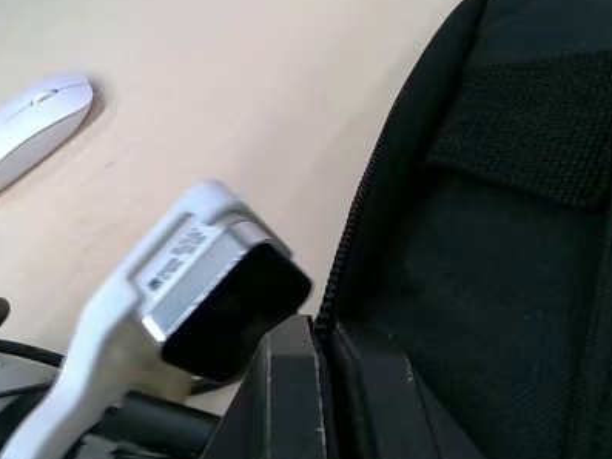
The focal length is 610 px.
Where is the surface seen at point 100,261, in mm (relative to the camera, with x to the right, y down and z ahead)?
(-99, 16, 286)

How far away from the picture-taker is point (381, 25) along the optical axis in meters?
0.308

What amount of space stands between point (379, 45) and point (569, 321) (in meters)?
0.222

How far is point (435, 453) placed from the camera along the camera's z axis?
0.064m

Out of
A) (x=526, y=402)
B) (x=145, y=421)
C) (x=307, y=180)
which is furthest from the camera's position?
(x=307, y=180)

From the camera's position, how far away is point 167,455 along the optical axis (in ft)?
0.410

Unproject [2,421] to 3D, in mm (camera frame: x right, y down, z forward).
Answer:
(-83, 52, 155)

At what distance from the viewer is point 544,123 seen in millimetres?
132

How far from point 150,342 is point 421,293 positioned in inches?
2.84

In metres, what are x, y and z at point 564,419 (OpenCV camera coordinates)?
(0.039, 0.029, 0.091)

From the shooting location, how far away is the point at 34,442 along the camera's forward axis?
134 mm

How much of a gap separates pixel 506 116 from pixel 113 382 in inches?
4.44

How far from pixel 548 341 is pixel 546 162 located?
0.133 ft

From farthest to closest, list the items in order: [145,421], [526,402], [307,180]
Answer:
[307,180] > [145,421] > [526,402]

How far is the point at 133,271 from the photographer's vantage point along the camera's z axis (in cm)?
14.7

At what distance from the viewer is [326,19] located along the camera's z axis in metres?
0.328

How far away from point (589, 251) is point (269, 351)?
0.212 feet

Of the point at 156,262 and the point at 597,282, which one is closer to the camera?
the point at 597,282

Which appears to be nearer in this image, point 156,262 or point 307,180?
point 156,262

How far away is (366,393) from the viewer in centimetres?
7.0

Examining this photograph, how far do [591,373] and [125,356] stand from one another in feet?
0.346

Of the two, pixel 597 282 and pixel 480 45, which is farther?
pixel 480 45

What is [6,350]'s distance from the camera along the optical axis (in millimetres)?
190
